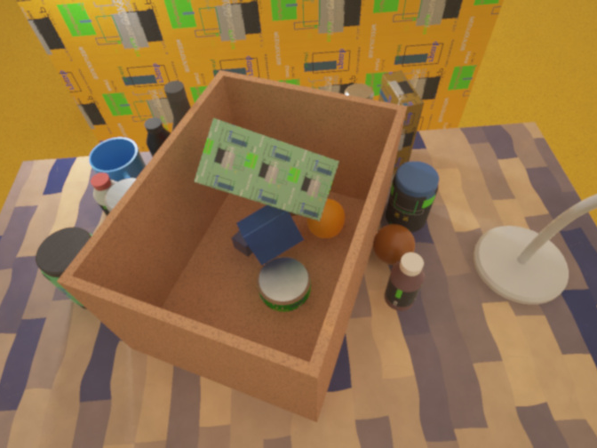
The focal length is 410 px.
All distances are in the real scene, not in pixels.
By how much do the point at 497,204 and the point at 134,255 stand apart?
625 millimetres

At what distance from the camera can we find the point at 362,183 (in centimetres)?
73.7

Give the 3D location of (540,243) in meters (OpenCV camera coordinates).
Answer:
(0.356, 0.028, 0.610)

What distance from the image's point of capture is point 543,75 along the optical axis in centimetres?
240.7

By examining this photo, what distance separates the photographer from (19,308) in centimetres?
67.1

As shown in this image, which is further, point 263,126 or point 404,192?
point 263,126

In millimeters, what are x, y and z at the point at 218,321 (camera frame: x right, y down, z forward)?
(-126, 152, 643)

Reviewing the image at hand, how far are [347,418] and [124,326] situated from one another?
1.042 ft

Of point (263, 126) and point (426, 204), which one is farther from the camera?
point (263, 126)

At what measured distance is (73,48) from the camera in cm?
100.4

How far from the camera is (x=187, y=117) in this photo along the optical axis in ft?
1.953

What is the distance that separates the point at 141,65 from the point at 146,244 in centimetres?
67.8

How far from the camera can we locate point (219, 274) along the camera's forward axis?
691 millimetres

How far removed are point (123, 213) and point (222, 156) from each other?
14.6 cm

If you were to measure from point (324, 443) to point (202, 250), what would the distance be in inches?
14.25

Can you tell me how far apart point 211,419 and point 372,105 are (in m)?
0.495

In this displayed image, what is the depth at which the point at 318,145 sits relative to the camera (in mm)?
699

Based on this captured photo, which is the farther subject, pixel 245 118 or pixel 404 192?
pixel 245 118

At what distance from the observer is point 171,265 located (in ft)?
2.150

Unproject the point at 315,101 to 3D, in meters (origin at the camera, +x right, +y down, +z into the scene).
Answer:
(0.026, -0.186, 0.627)

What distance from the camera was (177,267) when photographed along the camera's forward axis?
2.211 ft
